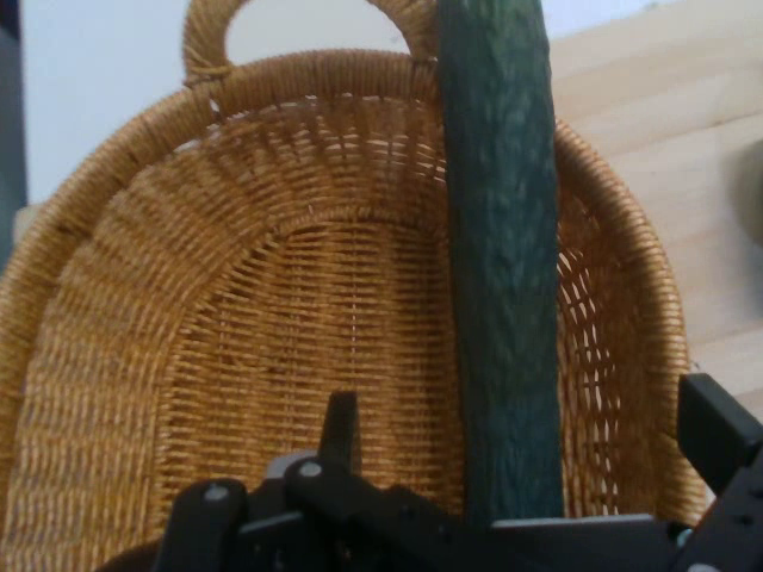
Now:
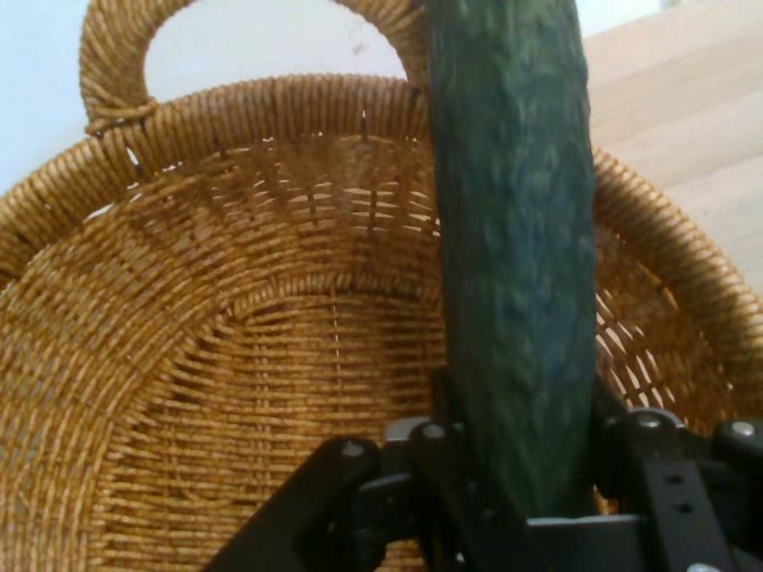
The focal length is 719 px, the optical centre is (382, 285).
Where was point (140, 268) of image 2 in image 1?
[212, 193]
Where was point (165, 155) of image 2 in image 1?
[236, 105]
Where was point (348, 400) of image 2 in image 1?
[360, 300]
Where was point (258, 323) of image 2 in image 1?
[296, 240]
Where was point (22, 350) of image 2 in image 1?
[124, 244]
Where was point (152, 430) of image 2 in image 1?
[213, 314]
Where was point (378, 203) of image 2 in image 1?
[393, 152]
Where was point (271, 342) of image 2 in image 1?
[305, 255]
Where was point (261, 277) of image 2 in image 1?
[302, 206]
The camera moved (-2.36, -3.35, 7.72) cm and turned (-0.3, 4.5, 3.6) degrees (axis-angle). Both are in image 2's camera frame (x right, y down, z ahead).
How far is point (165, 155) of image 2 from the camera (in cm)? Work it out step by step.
In image 1: (236, 105)
Lens distortion: small
Without the rotation = (236, 105) rotated by (0.3, -4.5, -3.6) degrees = (164, 109)
Shift in y = 109 - 155 = -46 px
Pixels from centre = 109 - 285 = -176 px
Depth = (focal length * move down - pixels from centre * move ahead) / shift = (719 * (-3.35) - (-176) * 7.72) / (-46) = (-2408.65 - (-1358.72)) / (-46) = -1049.93 / (-46) = 22.8 cm
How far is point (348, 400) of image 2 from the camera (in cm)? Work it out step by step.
In image 1: (360, 300)
Lens distortion: small
Without the rotation = (360, 300) rotated by (0.3, -4.5, -3.6) degrees = (304, 299)
Shift in y = 299 - 400 = -101 px
Pixels from centre = 299 - 285 = 14 px
Depth = (focal length * move down - pixels from centre * move ahead) / shift = (719 * (-3.35) - 14 * 7.72) / (-101) = (-2408.65 - 108.08) / (-101) = -2516.73 / (-101) = 24.9 cm
